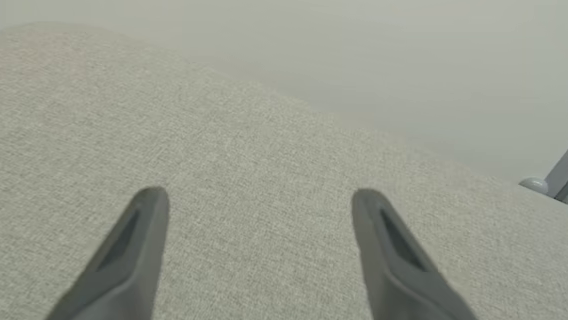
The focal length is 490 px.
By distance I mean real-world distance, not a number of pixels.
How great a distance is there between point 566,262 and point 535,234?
0.030 metres

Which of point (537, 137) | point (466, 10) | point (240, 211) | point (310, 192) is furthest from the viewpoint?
point (537, 137)

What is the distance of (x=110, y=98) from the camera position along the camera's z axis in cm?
36.2

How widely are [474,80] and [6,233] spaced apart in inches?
23.83

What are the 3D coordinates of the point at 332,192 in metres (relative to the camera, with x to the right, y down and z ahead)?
(0.033, 0.022, 0.333)

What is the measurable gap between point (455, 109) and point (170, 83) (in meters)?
0.446

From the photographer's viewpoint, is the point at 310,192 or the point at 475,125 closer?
the point at 310,192

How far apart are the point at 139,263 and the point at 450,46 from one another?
0.650m

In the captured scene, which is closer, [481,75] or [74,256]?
[74,256]

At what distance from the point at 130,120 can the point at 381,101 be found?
1.524 feet

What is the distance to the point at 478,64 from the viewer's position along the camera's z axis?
2.164ft

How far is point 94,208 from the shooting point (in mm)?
266

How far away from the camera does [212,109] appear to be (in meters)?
0.387

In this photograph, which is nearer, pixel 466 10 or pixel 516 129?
pixel 466 10

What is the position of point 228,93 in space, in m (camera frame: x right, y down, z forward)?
(-0.048, -0.058, 0.425)

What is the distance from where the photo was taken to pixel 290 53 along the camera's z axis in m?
0.736

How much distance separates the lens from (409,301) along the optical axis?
0.075m

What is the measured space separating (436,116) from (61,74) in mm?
518

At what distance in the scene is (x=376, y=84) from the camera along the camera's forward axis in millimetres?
719

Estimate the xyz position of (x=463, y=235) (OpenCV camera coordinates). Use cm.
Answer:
(12.2, 5.1, 33.3)

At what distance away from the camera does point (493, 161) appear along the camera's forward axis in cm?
72.4

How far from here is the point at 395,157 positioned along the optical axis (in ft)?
1.339

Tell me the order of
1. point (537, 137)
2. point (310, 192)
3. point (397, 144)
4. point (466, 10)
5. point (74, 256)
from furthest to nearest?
point (537, 137) → point (466, 10) → point (397, 144) → point (310, 192) → point (74, 256)
